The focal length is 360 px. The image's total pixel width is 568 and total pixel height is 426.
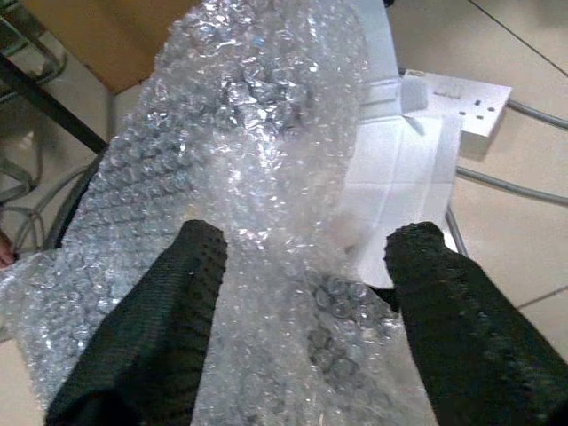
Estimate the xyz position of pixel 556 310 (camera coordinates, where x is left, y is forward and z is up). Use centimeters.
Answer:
(-27.9, 36.4, -10.3)

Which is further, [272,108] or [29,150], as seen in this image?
[29,150]

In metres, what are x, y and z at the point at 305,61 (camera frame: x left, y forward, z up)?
(-0.010, 0.158, 0.065)

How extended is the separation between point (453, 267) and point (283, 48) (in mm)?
119

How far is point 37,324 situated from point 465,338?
0.201 meters

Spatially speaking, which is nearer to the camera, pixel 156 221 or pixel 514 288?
pixel 156 221

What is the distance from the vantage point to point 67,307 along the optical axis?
171 millimetres

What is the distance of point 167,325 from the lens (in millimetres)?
63

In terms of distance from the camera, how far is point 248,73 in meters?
0.149

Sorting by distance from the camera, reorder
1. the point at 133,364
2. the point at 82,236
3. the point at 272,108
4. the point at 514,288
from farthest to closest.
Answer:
the point at 514,288, the point at 82,236, the point at 272,108, the point at 133,364

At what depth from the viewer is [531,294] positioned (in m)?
0.377

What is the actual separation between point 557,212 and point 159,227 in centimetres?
43.6

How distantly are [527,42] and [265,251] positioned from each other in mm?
578

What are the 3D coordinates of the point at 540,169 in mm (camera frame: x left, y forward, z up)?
(-309, 428, 48)

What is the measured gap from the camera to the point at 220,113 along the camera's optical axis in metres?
0.151

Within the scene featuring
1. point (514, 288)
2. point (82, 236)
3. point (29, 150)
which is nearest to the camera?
point (82, 236)

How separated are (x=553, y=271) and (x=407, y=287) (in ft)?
1.285

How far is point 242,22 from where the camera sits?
164 mm

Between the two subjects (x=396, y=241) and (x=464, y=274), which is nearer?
(x=464, y=274)

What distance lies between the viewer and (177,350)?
0.065 m

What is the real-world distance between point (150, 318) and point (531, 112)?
0.542 metres

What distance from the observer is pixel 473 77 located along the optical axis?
1.690 feet

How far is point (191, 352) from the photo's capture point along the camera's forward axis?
0.225 feet
